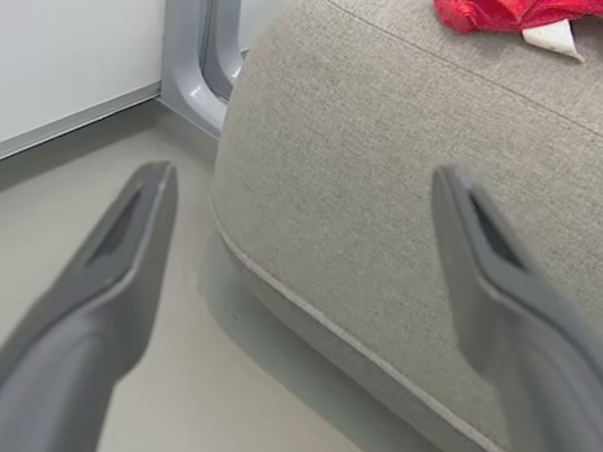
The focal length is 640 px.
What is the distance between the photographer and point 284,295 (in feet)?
1.62

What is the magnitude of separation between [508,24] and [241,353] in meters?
0.37

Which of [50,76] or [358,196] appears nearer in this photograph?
[358,196]

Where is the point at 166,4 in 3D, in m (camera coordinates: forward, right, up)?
(0.655, -0.145, 0.238)

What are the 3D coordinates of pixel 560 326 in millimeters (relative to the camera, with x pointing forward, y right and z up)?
(78, 31, -12)

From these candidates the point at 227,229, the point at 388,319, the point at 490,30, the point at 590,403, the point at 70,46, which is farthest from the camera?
the point at 70,46

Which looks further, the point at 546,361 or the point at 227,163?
the point at 227,163

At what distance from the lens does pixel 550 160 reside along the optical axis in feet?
1.11

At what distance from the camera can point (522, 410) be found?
3.04 inches

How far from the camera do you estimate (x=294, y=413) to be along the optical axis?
0.55 m

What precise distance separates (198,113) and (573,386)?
2.191 feet

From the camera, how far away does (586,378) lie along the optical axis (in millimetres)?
72

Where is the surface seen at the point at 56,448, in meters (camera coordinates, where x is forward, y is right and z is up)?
(0.067, -0.025, -0.023)

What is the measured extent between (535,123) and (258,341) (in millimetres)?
342

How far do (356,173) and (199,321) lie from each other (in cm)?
26.5

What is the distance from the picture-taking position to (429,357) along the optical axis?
0.43m

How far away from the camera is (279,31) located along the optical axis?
421 mm

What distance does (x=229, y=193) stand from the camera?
0.49 meters

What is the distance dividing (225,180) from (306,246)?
89mm

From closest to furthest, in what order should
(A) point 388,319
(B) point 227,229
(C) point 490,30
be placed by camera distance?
1. (C) point 490,30
2. (A) point 388,319
3. (B) point 227,229

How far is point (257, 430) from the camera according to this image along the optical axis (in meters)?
0.53

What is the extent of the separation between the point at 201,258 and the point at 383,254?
0.29m
